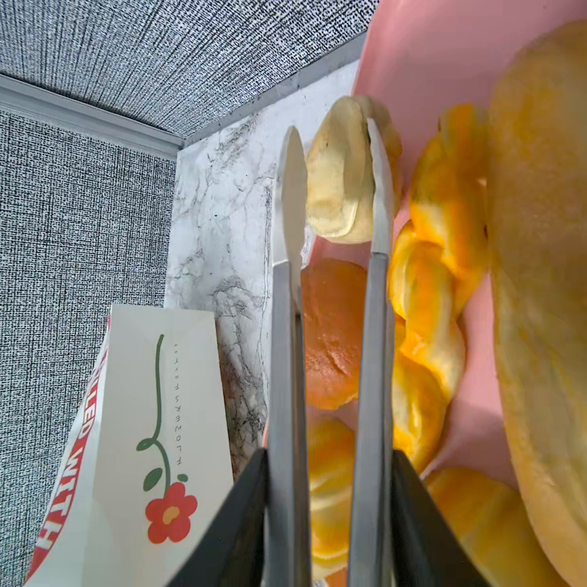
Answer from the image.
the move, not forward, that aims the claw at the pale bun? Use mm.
right 7 millimetres; up 59 millimetres
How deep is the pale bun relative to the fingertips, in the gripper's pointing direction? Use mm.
about 112 millimetres
